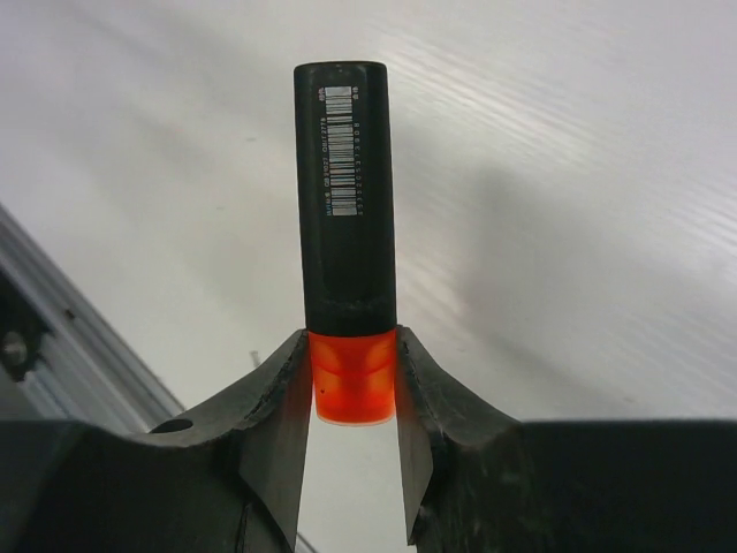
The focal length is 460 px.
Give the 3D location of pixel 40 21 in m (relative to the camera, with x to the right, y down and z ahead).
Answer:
(-0.244, -0.191, 0.334)

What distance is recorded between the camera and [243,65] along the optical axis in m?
0.246

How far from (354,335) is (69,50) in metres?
0.336

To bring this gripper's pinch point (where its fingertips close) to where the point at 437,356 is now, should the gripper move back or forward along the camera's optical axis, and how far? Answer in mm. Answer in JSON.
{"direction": "forward", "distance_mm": 62}

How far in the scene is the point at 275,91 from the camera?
0.781ft

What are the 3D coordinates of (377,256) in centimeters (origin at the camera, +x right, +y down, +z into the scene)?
(0.2, -0.7, 12.7)

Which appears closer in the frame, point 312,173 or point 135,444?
point 135,444

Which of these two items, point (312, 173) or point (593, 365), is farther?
point (593, 365)

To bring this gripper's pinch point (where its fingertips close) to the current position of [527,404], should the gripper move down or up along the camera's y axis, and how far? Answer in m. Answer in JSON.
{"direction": "down", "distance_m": 0.034}

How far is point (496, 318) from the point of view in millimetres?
195

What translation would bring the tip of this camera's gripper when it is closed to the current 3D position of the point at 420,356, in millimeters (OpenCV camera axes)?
(18, 0, -35)

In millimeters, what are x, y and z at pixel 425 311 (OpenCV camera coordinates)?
(25, 15, 211)

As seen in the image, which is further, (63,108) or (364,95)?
(63,108)

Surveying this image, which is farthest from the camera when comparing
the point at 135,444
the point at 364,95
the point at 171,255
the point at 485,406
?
the point at 171,255

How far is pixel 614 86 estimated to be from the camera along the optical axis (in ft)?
0.539

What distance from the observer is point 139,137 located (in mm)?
295

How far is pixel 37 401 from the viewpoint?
0.400m

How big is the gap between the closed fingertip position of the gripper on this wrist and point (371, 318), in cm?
2.1

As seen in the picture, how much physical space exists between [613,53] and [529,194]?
5.7 centimetres

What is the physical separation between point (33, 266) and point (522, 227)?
1.302 feet

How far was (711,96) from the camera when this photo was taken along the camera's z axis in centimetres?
15.1

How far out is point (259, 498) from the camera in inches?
2.68

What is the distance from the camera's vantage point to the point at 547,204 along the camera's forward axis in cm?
18.0

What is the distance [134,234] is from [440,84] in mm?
229

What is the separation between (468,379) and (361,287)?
0.099m

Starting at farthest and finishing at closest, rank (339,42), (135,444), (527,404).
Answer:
(339,42) > (527,404) > (135,444)

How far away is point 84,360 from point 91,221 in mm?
111
